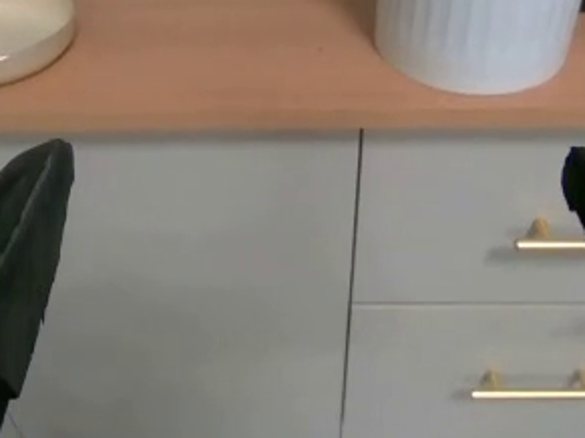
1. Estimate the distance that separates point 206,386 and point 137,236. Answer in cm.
Close to 24.8 cm.
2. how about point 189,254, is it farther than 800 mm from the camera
no
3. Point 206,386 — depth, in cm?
Approximately 72.2 cm.
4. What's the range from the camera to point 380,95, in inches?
Somewhere near 17.4 in.
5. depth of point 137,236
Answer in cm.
It's 54.4 cm away.
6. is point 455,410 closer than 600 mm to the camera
no
